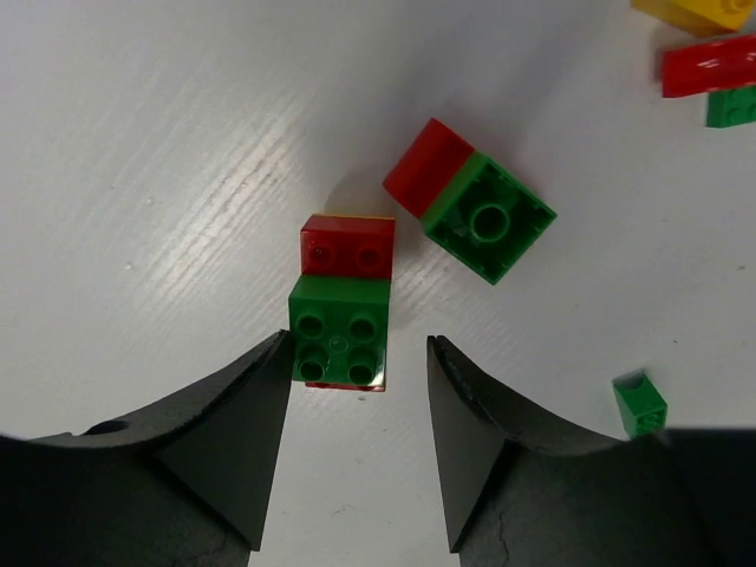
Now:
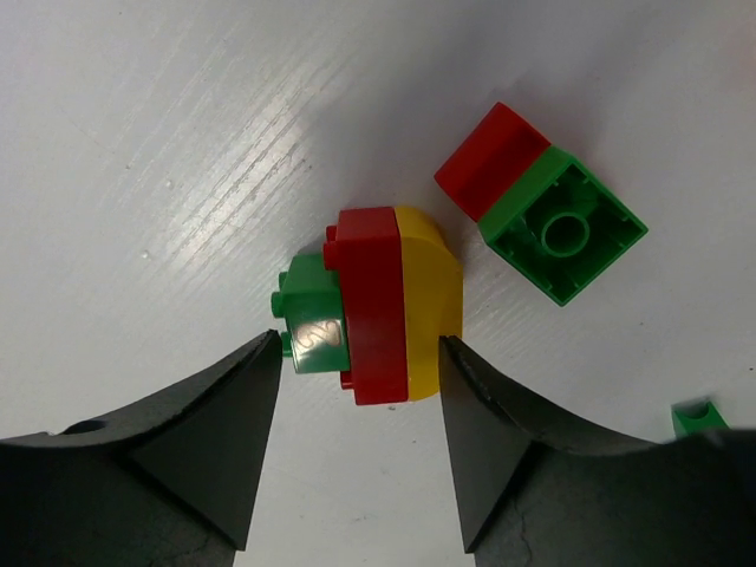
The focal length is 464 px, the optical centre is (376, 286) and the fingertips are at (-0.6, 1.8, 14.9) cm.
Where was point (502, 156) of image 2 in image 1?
[436, 162]
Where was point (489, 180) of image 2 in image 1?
[427, 182]
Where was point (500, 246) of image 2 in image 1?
[437, 235]
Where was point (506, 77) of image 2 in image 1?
[438, 97]
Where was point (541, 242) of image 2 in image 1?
[471, 231]
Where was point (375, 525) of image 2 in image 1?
[354, 516]
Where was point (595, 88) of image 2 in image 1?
[513, 103]
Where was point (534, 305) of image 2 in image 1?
[479, 293]
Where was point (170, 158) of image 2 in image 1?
[150, 178]
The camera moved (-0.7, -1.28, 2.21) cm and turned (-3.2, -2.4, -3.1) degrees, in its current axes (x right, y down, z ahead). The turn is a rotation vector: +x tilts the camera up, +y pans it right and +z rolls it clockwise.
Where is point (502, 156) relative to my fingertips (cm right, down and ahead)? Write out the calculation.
Match in image 1: (436, 162)
Lens distortion: small
Corrected for the turn = (436, 162) rotated by (3.2, 2.4, 3.1) degrees = (465, 137)
Parallax in x = 465 - 502 = -37 px
Pixels from centre = 465 - 376 = 89 px
Depth = (focal length * move right - pixels from centre * move ahead) / parallax = (464 * (-0.7) - 89 * 2.21) / (-37) = (-324.8 - 196.69) / (-37) = -521.49 / (-37) = 14.1 cm
Right of the camera = (x - centre x) * depth / focal length = (502 - 376) * 14.1 / 464 = 3.8 cm
Down from the camera = (y - centre y) * depth / focal length = (156 - 286) * 14.1 / 464 = -4.0 cm
From the fingertips = (right, down, depth) - fingertips = (3.8, -4.0, 14.1) - (-0.6, 1.8, 14.9) = (4.4, -5.8, -0.8) cm
Between the fingers? no
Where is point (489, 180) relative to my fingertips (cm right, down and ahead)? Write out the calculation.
Match in image 1: (427, 182)
Lens distortion: small
Corrected for the turn = (427, 182) rotated by (3.2, 2.4, 3.1) degrees = (454, 157)
Parallax in x = 454 - 489 = -35 px
Pixels from centre = 454 - 376 = 78 px
Depth = (focal length * move right - pixels from centre * move ahead) / parallax = (464 * (-0.7) - 78 * 2.21) / (-35) = (-324.8 - 172.38) / (-35) = -497.18 / (-35) = 14.2 cm
Right of the camera = (x - centre x) * depth / focal length = (489 - 376) * 14.2 / 464 = 3.5 cm
Down from the camera = (y - centre y) * depth / focal length = (180 - 286) * 14.2 / 464 = -3.2 cm
From the fingertips = (right, down, depth) - fingertips = (3.5, -3.2, 14.2) - (-0.6, 1.8, 14.9) = (4.1, -5.0, -0.7) cm
Between the fingers? no
